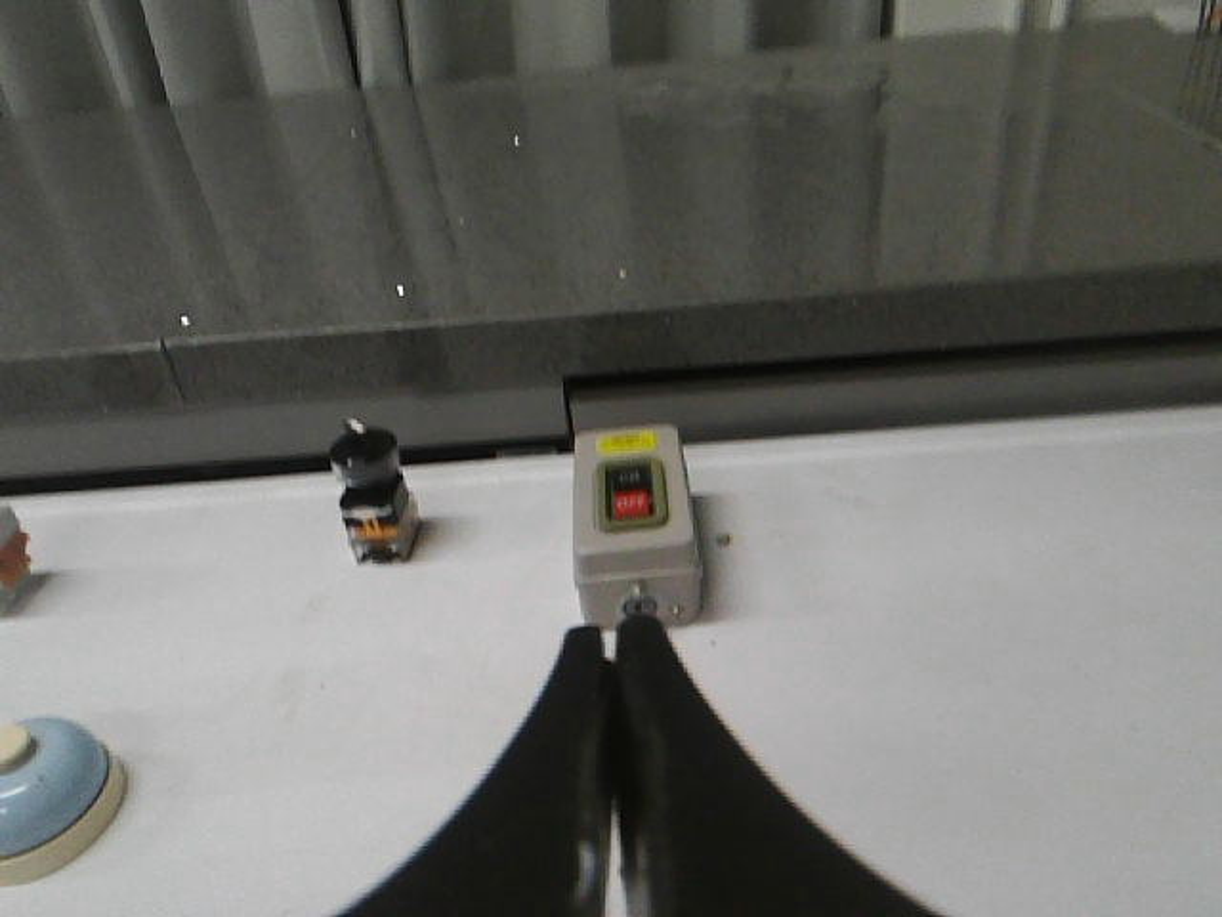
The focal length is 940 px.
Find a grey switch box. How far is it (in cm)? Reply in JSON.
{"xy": [634, 524], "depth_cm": 42.9}
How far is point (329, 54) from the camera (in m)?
1.045
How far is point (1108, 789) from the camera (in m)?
0.352
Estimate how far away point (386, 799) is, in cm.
37.9
